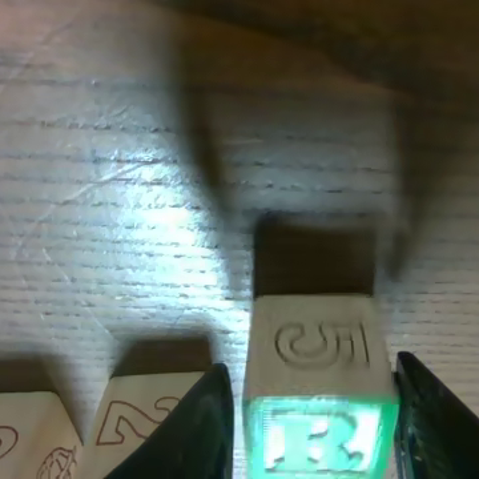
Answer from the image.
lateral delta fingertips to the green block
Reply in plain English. Relative to the jaws, the side-to-side position of the green block is 0.4 cm to the right.
